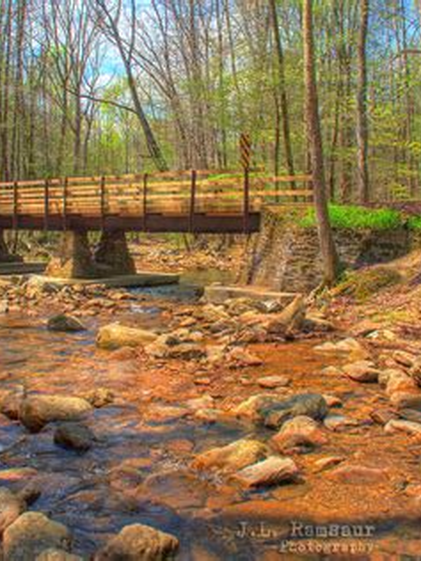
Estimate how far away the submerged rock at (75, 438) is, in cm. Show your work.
Endpoints: (53, 438), (96, 438)
Actual size ≈ 39.1 cm
Apparent size = 96 - 53 = 43 px
Focal length ≈ 570 px
Distance = focal length × actual size / apparent size = 570 × 39.1 / 43 = 518.3 cm
